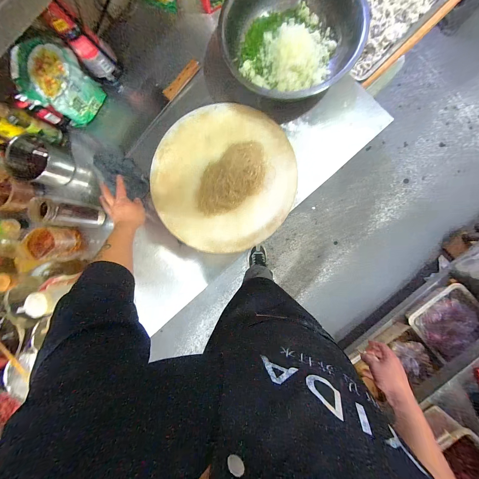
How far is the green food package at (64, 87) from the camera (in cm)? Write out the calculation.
Opposite edges: (11, 49), (103, 105)
Real size ≈ 28.4 cm
Size in the image = √((103 - 11)² + (105 - 49)²) = 108 px
Focal length ≈ 220 px
Depth = focal length · real size / size in the image = 220 · 28.4 / 108 = 57.9 cm
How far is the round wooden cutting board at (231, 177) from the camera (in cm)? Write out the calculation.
Opposite edges: (223, 103), (223, 253)
Real size ≈ 41.8 cm
Size in the image = 253 - 103 = 150 px
Depth = focal length · real size / size in the image = 220 · 41.8 / 150 = 61.3 cm
